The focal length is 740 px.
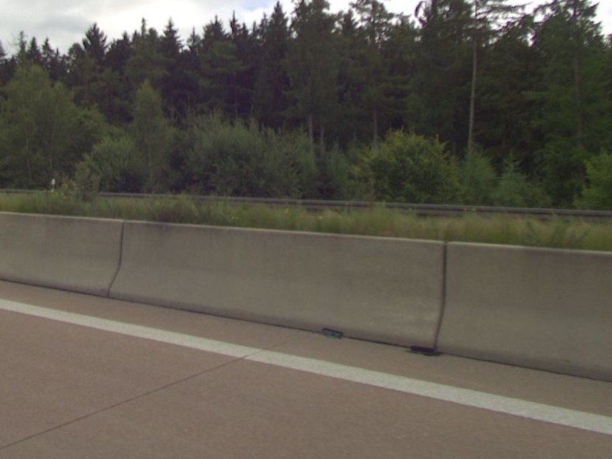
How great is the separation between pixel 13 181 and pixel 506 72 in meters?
50.5

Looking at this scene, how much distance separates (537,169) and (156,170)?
3823 cm

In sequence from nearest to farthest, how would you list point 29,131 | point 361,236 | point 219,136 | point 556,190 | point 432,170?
point 361,236, point 432,170, point 219,136, point 29,131, point 556,190

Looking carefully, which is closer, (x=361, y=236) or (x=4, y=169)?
(x=361, y=236)

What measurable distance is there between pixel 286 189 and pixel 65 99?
22.8 meters

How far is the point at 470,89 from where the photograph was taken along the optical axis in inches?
3045

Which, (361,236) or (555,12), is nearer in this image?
(361,236)

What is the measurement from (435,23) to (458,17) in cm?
392

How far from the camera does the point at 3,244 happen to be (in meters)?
8.82

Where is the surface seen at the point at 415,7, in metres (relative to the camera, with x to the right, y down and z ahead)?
(11.56, -23.22, 81.94)

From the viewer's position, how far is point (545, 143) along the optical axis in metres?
77.8

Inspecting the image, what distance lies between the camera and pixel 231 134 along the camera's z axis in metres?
47.8

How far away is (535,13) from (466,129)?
13198 mm

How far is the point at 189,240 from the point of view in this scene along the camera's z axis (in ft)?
24.3

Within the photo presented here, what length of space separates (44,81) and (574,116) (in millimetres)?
45061

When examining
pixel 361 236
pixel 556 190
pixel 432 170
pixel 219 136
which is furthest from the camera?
pixel 556 190

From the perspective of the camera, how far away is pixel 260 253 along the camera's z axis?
702cm

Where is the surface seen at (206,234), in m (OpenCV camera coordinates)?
(-0.98, 0.05, 7.32)

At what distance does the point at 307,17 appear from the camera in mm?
79935

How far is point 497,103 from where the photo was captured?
74534 mm

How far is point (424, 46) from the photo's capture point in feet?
262

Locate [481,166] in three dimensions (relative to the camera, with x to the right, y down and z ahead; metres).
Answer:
(12.79, -4.78, 59.37)

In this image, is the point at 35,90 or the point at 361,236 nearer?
the point at 361,236
